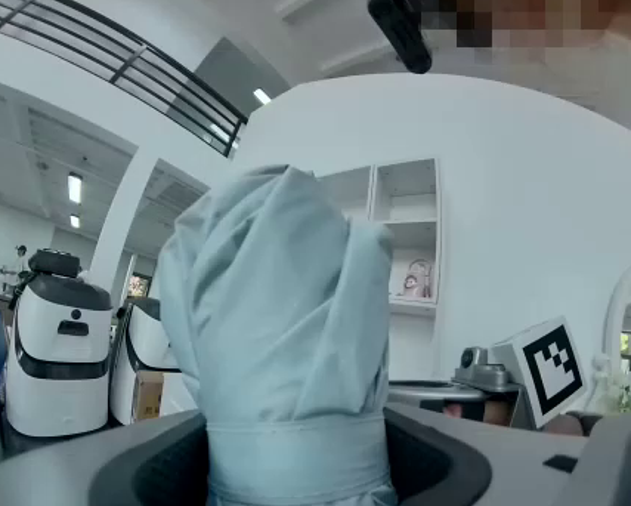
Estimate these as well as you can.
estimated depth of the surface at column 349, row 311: 0.09 meters
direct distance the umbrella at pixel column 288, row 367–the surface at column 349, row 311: 0.03 meters
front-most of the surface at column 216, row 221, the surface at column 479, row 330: The surface at column 216, row 221
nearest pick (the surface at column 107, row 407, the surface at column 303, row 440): The surface at column 303, row 440
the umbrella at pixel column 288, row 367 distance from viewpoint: 0.07 meters
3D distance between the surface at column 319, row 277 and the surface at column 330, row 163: 1.52 meters
